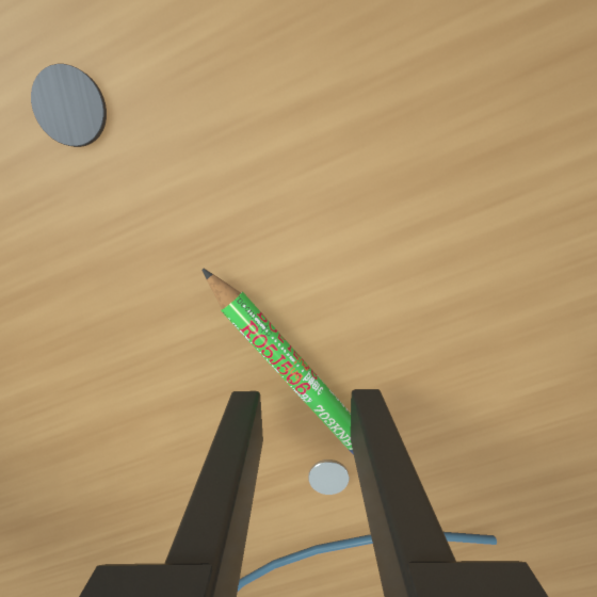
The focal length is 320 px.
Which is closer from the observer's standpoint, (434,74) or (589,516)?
(434,74)

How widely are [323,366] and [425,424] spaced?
0.169 ft

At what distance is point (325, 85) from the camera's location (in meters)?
0.103

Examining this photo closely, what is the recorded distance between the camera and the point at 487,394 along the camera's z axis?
0.131 metres

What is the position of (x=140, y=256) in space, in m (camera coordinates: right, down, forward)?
(-0.059, -0.016, 0.120)

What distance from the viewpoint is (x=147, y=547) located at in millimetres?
162

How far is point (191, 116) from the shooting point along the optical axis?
0.349 feet

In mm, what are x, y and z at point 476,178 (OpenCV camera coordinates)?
(60, -41, 109)

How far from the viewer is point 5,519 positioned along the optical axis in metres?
0.160

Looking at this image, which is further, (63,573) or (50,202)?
(63,573)

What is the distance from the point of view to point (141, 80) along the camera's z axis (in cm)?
10.4

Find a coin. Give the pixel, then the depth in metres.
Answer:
[328,477], 0.143 metres

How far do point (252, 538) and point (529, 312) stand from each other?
16.2 cm

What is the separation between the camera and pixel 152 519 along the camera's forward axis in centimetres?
15.6

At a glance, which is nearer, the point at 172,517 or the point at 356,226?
the point at 356,226

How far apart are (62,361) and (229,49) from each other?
0.134 metres

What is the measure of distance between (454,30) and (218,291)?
0.364 feet

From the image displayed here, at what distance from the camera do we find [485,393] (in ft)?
0.430

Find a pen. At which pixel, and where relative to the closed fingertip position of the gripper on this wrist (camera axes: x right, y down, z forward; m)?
[281,357], offset (-0.009, -0.022, -0.002)
